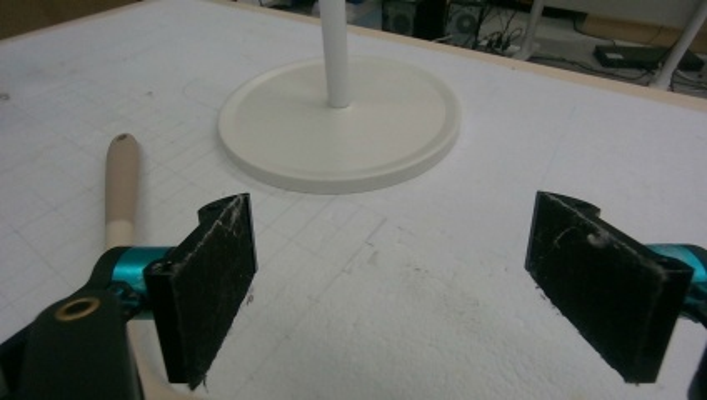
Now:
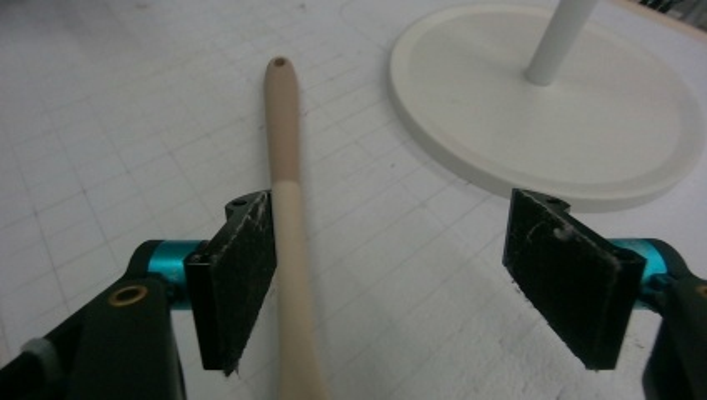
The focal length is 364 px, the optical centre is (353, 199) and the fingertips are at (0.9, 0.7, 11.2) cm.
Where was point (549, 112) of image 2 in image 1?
[347, 124]
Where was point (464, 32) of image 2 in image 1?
[282, 85]
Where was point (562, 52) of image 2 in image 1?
[342, 80]
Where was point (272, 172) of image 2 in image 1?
[106, 219]
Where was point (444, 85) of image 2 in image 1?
[263, 125]
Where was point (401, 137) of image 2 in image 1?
[230, 171]
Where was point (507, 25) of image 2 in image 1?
[315, 73]
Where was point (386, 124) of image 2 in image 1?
[218, 164]
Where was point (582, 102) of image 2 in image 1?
[373, 112]
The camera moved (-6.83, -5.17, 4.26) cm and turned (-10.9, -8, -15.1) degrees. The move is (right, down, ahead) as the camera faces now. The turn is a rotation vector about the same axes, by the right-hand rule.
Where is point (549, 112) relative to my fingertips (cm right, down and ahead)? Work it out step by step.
Same point in image 1: (347, 124)
Lens distortion: small
Corrected for the turn = (347, 124) rotated by (10.9, 8, 15.1) degrees = (430, 55)
Parallax in x = 430 - 549 = -119 px
Pixels from centre = 430 - 353 = 77 px
Depth = (focal length * move right - pixels from centre * move ahead) / parallax = (364 * (-6.83) - 77 * 4.26) / (-119) = (-2486.12 - 328.02) / (-119) = -2814.14 / (-119) = 23.6 cm
Right of the camera = (x - centre x) * depth / focal length = (549 - 353) * 23.6 / 364 = 12.7 cm
Down from the camera = (y - centre y) * depth / focal length = (112 - 199) * 23.6 / 364 = -5.6 cm
Offset = (right, down, depth) - fingertips = (12.7, -5.6, 23.6) - (0.9, 0.7, 11.2) = (11.8, -6.3, 12.4) cm
Between the fingers? no
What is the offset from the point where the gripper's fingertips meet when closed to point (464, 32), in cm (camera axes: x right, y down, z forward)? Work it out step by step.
Same point in image 1: (282, 85)
Lens distortion: small
Corrected for the turn = (282, 85) rotated by (10.9, 8, 15.1) degrees = (373, -4)
Parallax in x = 373 - 464 = -91 px
Pixels from centre = 373 - 353 = 20 px
Depth = (focal length * move right - pixels from centre * move ahead) / parallax = (364 * (-6.83) - 20 * 4.26) / (-91) = (-2486.12 - 85.2) / (-91) = -2571.32 / (-91) = 28.3 cm
Right of the camera ~ 8.8 cm
Down from the camera ~ -13.2 cm
Offset = (right, down, depth) - fingertips = (8.8, -13.2, 28.3) - (0.9, 0.7, 11.2) = (7.9, -13.9, 17.1) cm
Between the fingers? no
